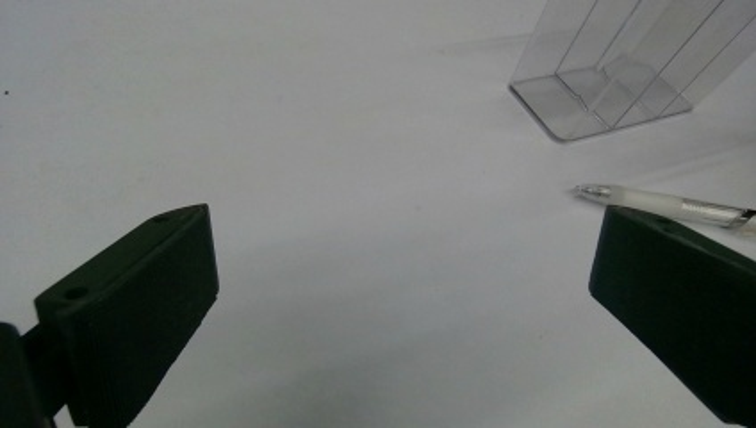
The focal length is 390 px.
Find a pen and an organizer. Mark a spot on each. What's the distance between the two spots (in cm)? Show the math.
Pen: at (658, 204), depth ≈ 20.7 cm
Organizer: at (616, 81), depth ≈ 20.6 cm
Gap in the image plane ≈ 7.0 cm
Depth gap = 20.7 - 20.6 = 0.1 cm
Straight-line distance = sqrt(gap in the image plane^2 + depth gap^2) = sqrt(7.0^2 + 0.1^2) = 7.0 cm
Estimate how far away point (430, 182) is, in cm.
20.5
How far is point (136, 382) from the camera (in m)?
0.065
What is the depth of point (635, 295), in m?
0.083
